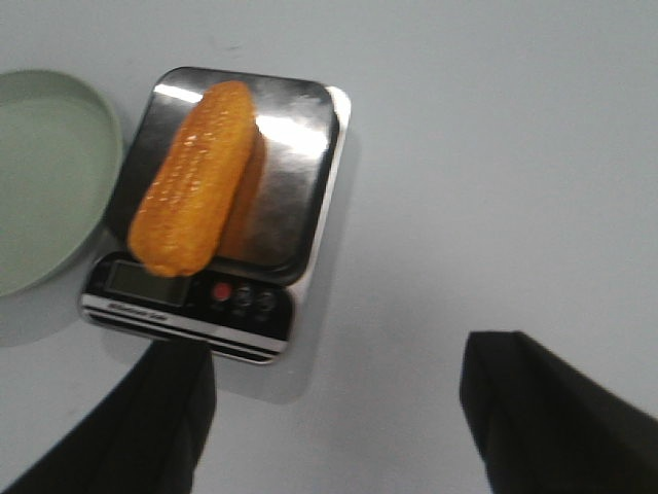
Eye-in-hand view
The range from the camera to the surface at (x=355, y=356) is 322 millimeters.
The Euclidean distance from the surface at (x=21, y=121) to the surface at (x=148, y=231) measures 219 millimeters.
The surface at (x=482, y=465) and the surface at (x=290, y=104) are 257 millimeters apart.
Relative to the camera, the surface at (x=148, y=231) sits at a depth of 288 millimeters.
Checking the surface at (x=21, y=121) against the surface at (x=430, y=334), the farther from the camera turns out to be the surface at (x=21, y=121).
